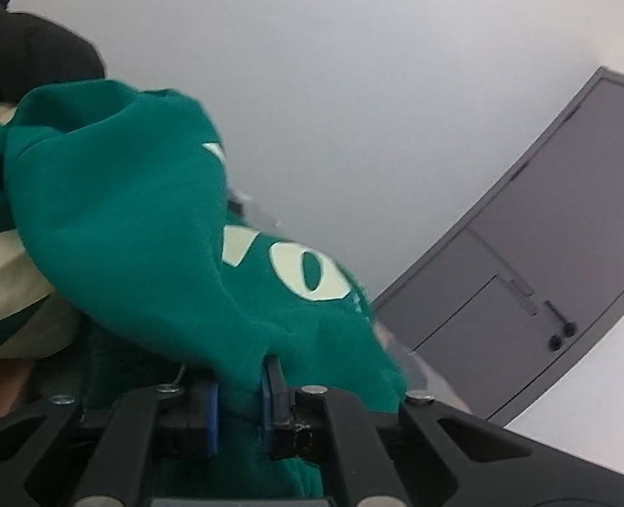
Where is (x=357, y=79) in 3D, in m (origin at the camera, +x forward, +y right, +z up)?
(1.764, 0.188, 0.659)

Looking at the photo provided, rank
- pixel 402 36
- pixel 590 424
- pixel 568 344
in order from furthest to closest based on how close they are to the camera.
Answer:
pixel 402 36 → pixel 568 344 → pixel 590 424

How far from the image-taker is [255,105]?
172.9cm

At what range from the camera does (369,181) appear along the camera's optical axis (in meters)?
1.973

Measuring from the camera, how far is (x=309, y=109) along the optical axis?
178.2 cm

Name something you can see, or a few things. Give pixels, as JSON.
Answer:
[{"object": "green sweatshirt", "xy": [113, 210]}]

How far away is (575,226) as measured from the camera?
166.2 centimetres

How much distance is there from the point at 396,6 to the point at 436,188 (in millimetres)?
788

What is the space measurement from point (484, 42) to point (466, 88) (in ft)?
0.706

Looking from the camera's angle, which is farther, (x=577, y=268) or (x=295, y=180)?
(x=295, y=180)

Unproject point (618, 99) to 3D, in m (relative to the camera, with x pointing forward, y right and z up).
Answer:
(1.763, 1.394, 0.671)

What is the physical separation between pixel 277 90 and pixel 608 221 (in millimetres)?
1332

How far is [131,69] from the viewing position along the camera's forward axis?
61.08 inches

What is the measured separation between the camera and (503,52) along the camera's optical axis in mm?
1816

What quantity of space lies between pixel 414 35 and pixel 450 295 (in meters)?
1.048

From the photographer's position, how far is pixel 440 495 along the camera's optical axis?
0.071 m

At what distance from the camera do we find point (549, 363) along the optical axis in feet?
4.769

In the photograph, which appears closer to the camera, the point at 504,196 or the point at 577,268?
the point at 577,268
